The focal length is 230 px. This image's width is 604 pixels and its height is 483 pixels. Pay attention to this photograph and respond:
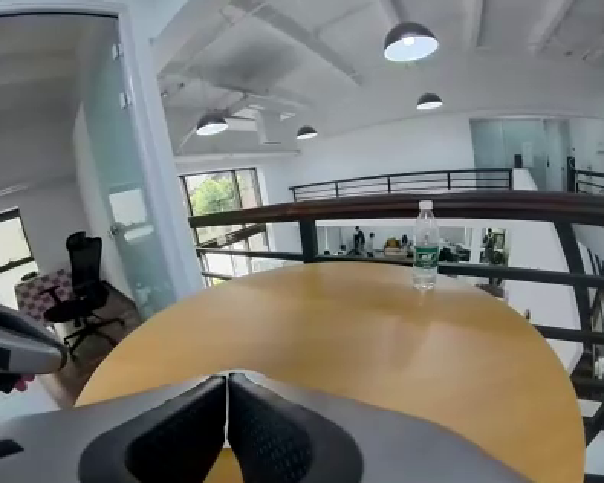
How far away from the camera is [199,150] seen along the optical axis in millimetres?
4215

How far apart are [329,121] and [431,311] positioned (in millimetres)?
6507

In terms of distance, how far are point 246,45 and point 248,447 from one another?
454.2 cm

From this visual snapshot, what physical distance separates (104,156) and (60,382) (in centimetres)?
189.7

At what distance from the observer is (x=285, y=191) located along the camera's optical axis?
695.4cm

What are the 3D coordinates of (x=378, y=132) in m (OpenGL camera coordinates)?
(1.980, 2.679, -5.685)

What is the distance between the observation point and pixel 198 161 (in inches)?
171.65

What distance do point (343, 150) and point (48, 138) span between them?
255.10 inches

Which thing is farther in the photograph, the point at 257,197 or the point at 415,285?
the point at 257,197

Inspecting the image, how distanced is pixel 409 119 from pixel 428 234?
5884 millimetres

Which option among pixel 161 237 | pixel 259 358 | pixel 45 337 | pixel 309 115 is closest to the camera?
pixel 45 337

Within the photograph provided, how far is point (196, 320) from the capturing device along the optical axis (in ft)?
1.909

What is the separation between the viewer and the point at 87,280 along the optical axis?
1594 millimetres

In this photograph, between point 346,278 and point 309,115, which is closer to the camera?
point 346,278

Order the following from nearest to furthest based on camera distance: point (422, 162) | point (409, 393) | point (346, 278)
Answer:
point (409, 393) → point (346, 278) → point (422, 162)

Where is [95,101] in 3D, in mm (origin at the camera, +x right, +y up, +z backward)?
(-1447, 1125, -1144)

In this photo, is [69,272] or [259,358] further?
[69,272]

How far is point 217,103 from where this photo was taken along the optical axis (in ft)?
14.280

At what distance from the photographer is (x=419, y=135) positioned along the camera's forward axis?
5264 mm

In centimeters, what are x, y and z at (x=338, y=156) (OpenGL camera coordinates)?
(105.1, 229.1, -635.9)

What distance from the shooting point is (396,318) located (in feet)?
1.728

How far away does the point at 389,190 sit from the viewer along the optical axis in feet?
19.815

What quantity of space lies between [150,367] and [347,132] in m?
6.638
